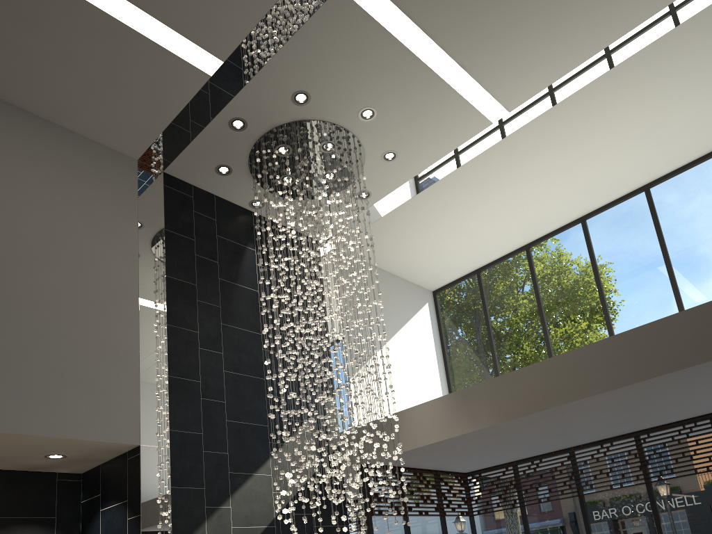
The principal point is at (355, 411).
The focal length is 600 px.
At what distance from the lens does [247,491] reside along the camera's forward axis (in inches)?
246

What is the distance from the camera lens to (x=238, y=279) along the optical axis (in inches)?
275

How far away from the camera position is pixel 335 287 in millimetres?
6355

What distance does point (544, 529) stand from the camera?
324 inches

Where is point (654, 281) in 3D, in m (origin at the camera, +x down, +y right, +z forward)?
(-1.64, 3.80, 7.64)

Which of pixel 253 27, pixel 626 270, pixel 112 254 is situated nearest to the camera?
pixel 253 27

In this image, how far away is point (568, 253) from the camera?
8.51 meters

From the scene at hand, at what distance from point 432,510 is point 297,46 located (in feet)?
18.7

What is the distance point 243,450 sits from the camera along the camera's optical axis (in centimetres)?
636

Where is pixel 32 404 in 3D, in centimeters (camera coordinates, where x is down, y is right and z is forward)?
(-6, -267, 494)

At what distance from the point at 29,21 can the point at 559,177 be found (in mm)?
5828

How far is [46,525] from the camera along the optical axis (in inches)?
235

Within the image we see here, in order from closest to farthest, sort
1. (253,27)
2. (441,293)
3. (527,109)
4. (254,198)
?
(253,27), (527,109), (254,198), (441,293)

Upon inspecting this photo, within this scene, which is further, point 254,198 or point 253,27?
point 254,198

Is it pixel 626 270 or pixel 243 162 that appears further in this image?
pixel 626 270

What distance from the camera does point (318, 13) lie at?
5007 mm

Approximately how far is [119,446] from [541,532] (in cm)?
563

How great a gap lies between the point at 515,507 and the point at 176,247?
5608 millimetres

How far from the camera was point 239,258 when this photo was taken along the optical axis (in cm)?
709

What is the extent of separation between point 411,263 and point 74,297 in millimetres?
5160

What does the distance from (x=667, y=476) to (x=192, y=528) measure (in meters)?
5.54

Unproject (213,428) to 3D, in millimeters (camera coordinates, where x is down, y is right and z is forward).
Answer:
(181, -1463, 6170)

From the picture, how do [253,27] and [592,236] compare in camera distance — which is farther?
[592,236]
